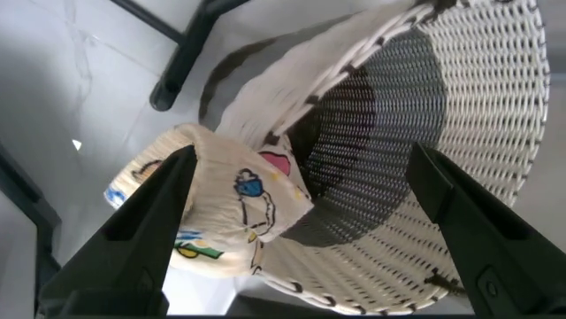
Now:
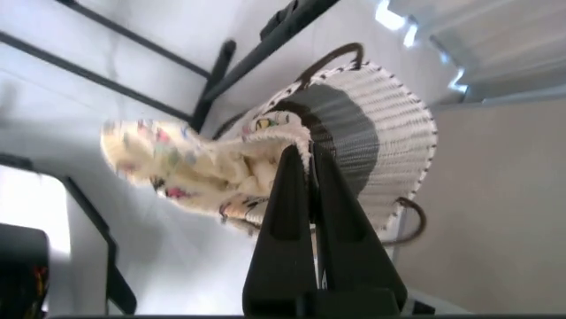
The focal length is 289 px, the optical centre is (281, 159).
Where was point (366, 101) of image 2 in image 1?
[457, 58]
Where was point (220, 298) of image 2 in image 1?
[200, 278]
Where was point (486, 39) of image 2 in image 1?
out of view
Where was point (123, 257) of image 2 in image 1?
[70, 229]
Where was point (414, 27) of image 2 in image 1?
out of view
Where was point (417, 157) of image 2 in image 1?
[511, 154]
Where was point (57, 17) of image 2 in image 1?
out of view
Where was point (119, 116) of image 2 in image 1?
[65, 15]
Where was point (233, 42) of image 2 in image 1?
out of view
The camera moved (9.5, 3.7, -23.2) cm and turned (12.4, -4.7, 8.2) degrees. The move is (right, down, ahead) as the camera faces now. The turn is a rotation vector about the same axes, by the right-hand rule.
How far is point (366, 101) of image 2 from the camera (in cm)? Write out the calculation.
In image 1: (457, 58)
Lens distortion: small
Corrected for the turn = (457, 58) rotated by (-12.4, 4.7, -8.2) degrees = (467, 96)
Parallax in x = 467 - 366 = 101 px
Pixels from centre = 467 - 281 = 186 px
Depth = (focal length * move right - pixels from centre * move ahead) / parallax = (289 * 9.5 - 186 * (-23.2)) / 101 = (2745.5 - (-4315.2)) / 101 = 7060.7 / 101 = 69.9 cm
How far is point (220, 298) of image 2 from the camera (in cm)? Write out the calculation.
In image 1: (200, 278)
Lens distortion: small
Corrected for the turn = (200, 278) rotated by (-12.4, 4.7, -8.2) degrees = (241, 367)
Parallax in y = 367 - 298 = 69 px
Pixels from centre = 367 - 159 = 208 px
Depth = (focal length * move down - pixels from centre * move ahead) / parallax = (289 * 3.7 - 208 * (-23.2)) / 69 = (1069.3 - (-4825.6)) / 69 = 5894.9 / 69 = 85.4 cm
